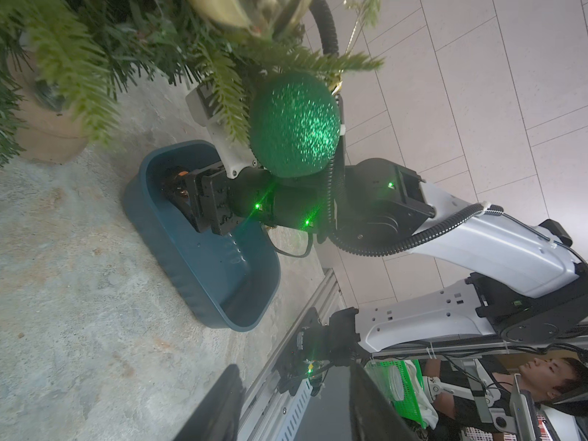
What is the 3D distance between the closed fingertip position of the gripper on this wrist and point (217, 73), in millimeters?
150

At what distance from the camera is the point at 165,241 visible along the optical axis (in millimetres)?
285

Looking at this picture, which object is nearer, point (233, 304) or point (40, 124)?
point (40, 124)

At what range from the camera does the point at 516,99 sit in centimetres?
54.6

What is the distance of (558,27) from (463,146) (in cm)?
24.5

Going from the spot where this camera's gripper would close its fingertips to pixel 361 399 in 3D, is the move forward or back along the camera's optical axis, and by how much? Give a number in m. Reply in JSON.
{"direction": "back", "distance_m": 0.021}

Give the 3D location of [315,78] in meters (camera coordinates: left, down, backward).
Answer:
(-0.013, -0.081, -0.154)

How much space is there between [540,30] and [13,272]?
891mm

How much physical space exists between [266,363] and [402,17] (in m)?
0.762

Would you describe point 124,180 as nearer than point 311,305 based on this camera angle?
Yes

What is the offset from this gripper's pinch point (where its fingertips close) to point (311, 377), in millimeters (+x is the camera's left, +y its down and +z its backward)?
(-38, 264, -424)

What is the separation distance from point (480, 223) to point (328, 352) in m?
0.351

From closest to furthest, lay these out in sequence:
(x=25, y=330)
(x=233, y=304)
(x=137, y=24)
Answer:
(x=137, y=24) → (x=25, y=330) → (x=233, y=304)

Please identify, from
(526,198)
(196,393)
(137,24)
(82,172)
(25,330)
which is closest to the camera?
(137,24)

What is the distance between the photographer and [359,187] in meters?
0.240

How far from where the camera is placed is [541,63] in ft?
1.706

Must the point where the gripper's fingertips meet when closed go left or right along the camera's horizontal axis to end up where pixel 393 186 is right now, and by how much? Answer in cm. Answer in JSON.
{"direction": "right", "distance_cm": 9.3}

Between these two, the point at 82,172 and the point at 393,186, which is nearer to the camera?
the point at 393,186

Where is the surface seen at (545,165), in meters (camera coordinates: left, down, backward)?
(-0.565, -0.114, -0.550)

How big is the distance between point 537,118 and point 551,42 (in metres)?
0.134

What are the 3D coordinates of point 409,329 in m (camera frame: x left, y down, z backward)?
(-0.185, 0.164, -0.383)

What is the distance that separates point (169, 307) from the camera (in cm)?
30.9

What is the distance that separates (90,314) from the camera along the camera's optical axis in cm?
24.1

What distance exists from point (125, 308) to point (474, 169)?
740mm

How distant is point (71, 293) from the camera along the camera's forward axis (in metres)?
0.233

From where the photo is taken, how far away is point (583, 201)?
53.8 cm

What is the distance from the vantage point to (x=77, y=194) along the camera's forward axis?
262 mm
